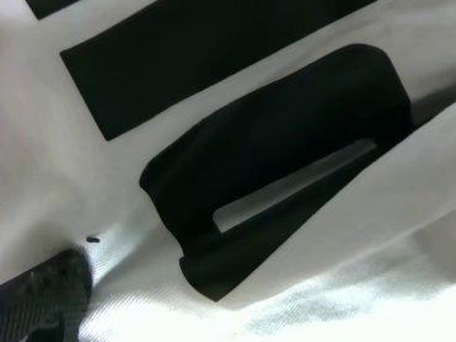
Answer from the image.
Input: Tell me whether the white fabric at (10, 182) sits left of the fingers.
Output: Yes.
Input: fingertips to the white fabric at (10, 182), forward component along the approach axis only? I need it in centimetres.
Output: 0.5
